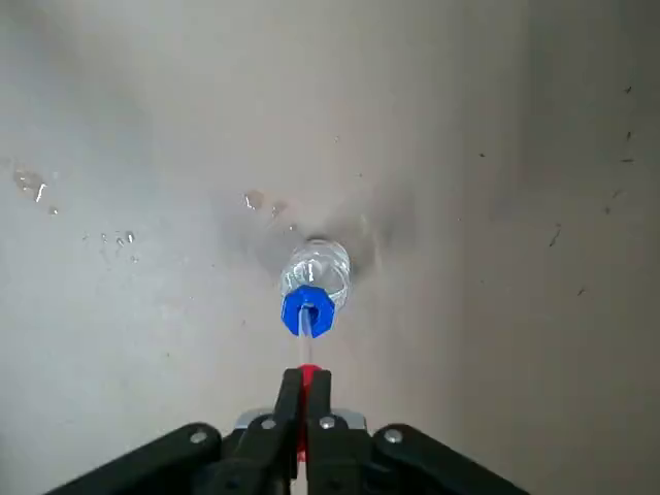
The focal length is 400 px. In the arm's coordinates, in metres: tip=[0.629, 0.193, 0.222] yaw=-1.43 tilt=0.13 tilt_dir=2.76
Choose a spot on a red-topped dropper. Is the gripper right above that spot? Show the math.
Red-topped dropper: pixel (306, 382)
Going straight down, the gripper lands at: (331, 286)
Gap right in the image ≈ 0.002 m
Gap up in the image ≈ 0.012 m (as if seen from straight overhead; perspective puts the point's pixel below the landing spot)
Image right, in the arm's axes = (cos(yaw), sin(yaw)) = (cos(-1.43), sin(-1.43)) = (0.140, -0.990)
Image up, in the arm's axes = (-sin(yaw), cos(yaw)) = (0.990, 0.140)
Move = gap right · image right + gap up · image up = 0.002 · (0.140, -0.990) + 0.012 · (0.990, 0.140) = (0.012, 0.000) m
Target = tip + move = (0.629, 0.193) + (0.012, 0.000) = (0.641, 0.193) m
Distance to move = √(0.012² + 0.000²) = 0.012 m
Lined up (within 0.02 m)? 0.012 < 0.02, so yes
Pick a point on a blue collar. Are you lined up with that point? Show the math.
Blue collar: pixel (306, 308)
Going straight down, the gripper lands at: (331, 286)
Gap right in the image ≈ -0.014 m
Gap up in the image ≈ -0.009 m
Image right, in the arm's axes = (cos(yaw), sin(yaw)) = (cos(-1.43), sin(-1.43)) = (0.140, -0.990)
Image up, in the arm's axes = (-sin(yaw), cos(yaw)) = (0.990, 0.140)
Move = gap right · image right + gap up · image up = -0.014 · (0.140, -0.990) + (-0.009) · (0.990, 0.140) = (-0.011, 0.013) m
Target = tip + move = (0.629, 0.193) + (-0.011, 0.013) = (0.618, 0.206) m
Distance to move = √((-0.011)² + 0.013²) = 0.017 m
Lined up (within 0.02 m)? 0.017 < 0.02, so yes
